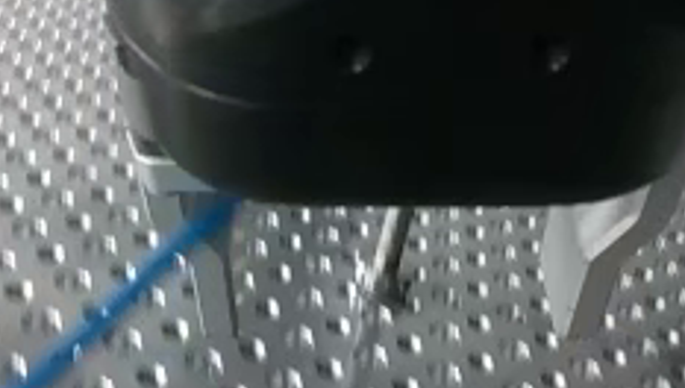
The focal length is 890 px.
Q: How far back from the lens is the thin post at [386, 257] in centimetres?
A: Depth: 26.0 cm.
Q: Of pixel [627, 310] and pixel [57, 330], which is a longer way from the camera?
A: Pixel [627, 310], I'd say.
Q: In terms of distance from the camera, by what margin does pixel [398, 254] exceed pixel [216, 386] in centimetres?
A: The gap is 5.7 cm.
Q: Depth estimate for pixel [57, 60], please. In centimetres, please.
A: The depth is 37.2 cm.
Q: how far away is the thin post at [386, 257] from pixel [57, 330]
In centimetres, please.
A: I'd say 9.6 cm.
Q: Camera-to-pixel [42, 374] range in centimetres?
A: Somewhere near 19.6 cm.
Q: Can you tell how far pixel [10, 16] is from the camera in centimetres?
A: I'd estimate 41.0 cm.
